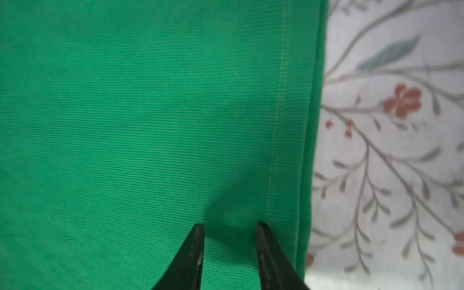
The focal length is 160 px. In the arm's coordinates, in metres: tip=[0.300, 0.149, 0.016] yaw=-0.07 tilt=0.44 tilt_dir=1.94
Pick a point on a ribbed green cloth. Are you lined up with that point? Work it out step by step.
Ribbed green cloth: at (160, 100)
Going straight down, the gripper lands at: (230, 230)
Gap right in the picture ≈ -0.040 m
Gap up in the picture ≈ 0.072 m
Picture right, in the arm's axes = (cos(yaw), sin(yaw)) = (cos(-0.07), sin(-0.07)) = (0.998, -0.070)
Picture up, in the arm's axes = (-sin(yaw), cos(yaw)) = (0.070, 0.998)
Move = gap right × picture right + gap up × picture up = -0.040 × (0.998, -0.070) + 0.072 × (0.070, 0.998) = (-0.035, 0.075) m
New position = tip + move = (0.300, 0.149) + (-0.035, 0.075) = (0.265, 0.224) m
Distance to move = √((-0.035)² + 0.075²) = 0.083 m
Lined up (within 0.02 m)? 0.083 ≥ 0.02, so no
